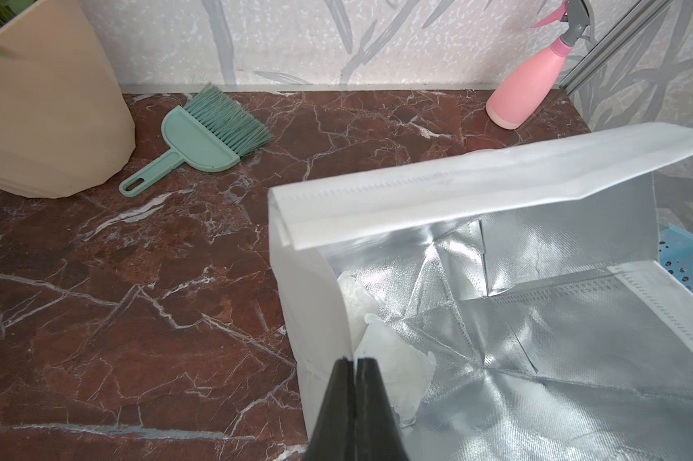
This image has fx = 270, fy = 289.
The move that takes the tool tip to the green brush, in its own frame, is 210 millimeters to the left, 21 millimeters up and 336 millimeters forward.
